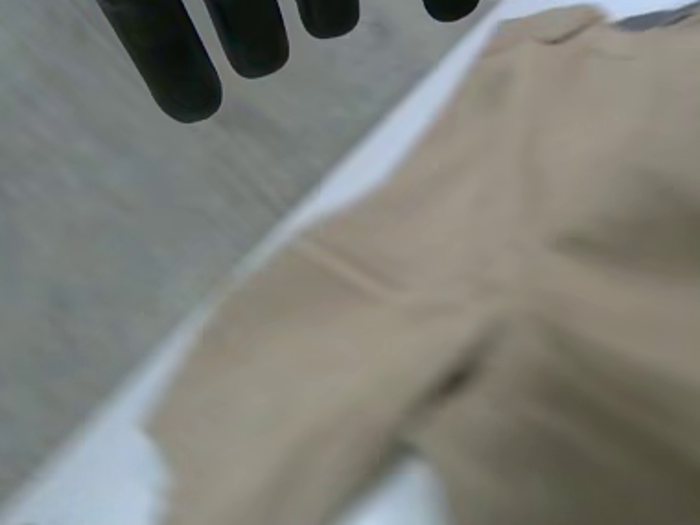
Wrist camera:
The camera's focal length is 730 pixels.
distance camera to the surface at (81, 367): 70.7 cm
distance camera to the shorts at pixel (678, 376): 24.7 cm
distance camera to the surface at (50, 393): 70.0 cm
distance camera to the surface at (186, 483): 45.5 cm
